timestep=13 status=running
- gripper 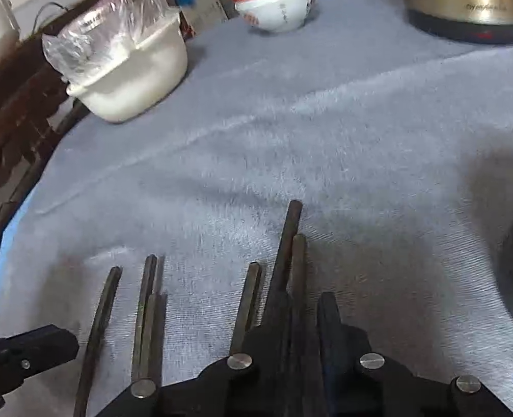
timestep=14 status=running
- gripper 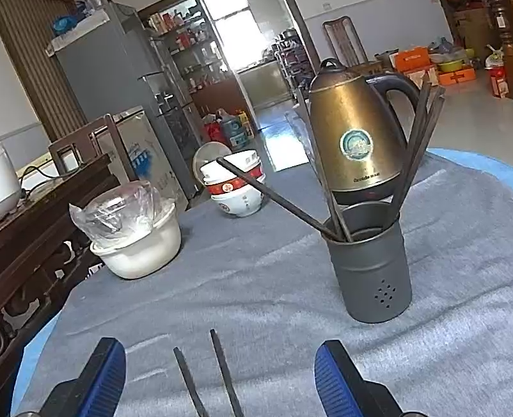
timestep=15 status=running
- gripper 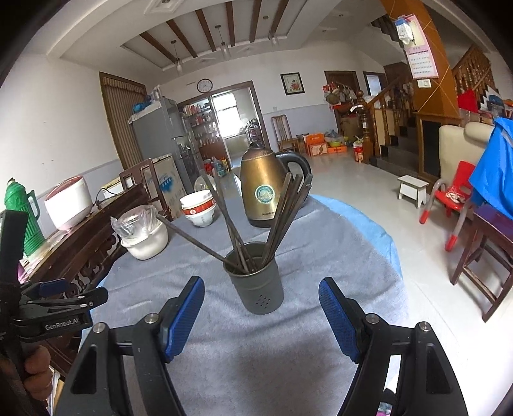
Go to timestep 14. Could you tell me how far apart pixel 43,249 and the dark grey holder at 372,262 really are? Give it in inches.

Approximately 27 inches

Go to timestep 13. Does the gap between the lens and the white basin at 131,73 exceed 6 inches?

Yes

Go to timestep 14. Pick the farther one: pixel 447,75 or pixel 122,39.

Pixel 447,75

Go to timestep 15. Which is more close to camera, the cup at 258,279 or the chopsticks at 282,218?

The chopsticks

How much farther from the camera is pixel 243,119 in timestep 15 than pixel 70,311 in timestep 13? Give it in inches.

161 inches

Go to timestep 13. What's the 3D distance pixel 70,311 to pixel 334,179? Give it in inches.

Approximately 9 inches

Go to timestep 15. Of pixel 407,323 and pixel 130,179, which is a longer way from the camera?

Pixel 130,179

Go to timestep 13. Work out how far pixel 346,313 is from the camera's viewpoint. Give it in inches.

Approximately 5 inches

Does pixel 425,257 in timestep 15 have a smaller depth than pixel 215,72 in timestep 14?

Yes

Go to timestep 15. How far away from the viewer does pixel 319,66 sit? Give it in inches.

Approximately 137 inches

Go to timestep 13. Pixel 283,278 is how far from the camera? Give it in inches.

Approximately 6 inches

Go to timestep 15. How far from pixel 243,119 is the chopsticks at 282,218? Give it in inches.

Approximately 191 inches

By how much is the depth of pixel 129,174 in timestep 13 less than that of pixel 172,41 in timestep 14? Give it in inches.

164 inches

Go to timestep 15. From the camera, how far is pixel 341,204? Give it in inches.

Approximately 22 inches

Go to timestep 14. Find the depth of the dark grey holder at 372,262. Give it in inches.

Approximately 14 inches

